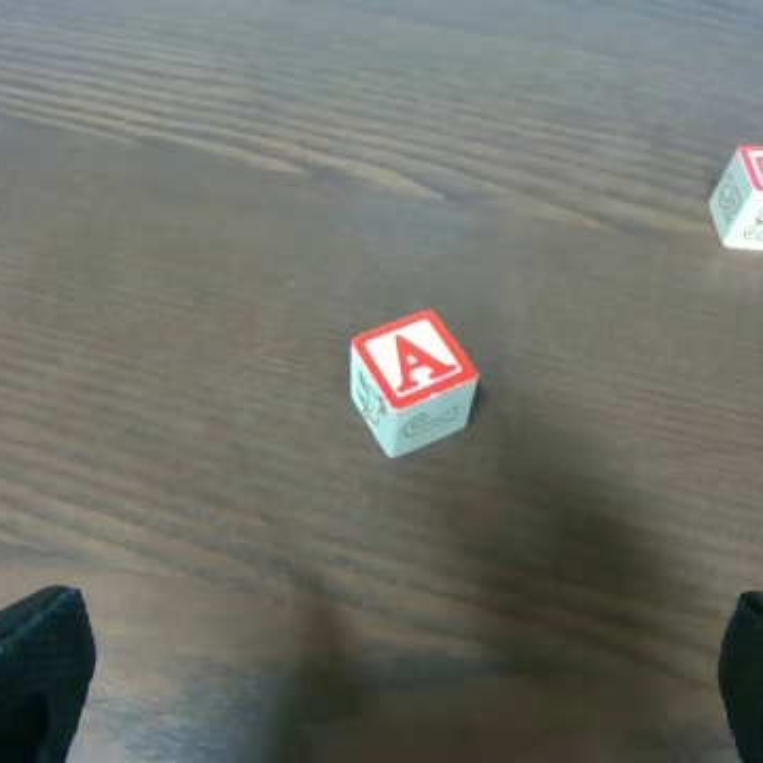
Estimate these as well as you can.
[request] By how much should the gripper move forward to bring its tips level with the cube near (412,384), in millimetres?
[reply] 113 millimetres
